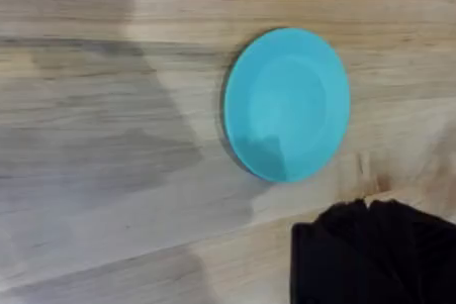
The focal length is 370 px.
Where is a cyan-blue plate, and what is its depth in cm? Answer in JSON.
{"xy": [287, 101], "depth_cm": 28.1}
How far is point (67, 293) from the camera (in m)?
0.231
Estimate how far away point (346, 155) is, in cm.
33.5
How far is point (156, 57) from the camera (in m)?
0.227
